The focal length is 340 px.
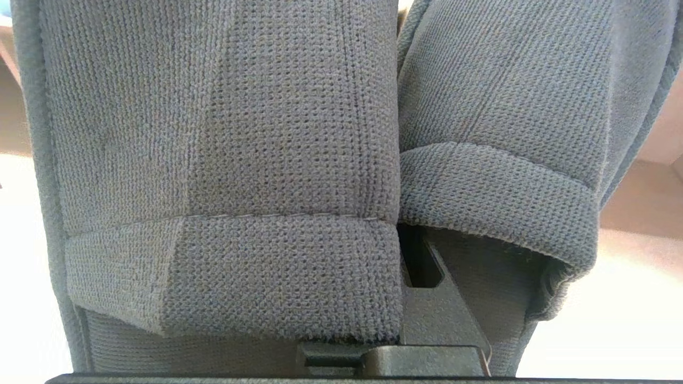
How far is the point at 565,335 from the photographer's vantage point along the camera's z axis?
32.62 inches

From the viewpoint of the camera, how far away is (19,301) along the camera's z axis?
2.375 feet

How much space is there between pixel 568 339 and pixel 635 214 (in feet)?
2.00

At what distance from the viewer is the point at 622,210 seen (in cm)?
114.5

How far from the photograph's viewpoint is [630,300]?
0.92m

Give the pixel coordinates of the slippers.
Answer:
(255, 159)

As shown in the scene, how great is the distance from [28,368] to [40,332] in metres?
0.07

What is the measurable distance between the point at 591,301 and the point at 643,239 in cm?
36.5

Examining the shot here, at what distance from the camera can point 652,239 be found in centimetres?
107.5

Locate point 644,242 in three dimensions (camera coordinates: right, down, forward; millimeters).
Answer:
(953, 162, 1065)

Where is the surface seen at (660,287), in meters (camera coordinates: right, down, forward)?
(0.904, 0.274, 0.961)

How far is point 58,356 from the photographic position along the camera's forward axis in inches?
26.10

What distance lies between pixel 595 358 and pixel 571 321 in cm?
8.8

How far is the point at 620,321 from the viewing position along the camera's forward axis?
87.4 cm

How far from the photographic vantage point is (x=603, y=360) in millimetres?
800
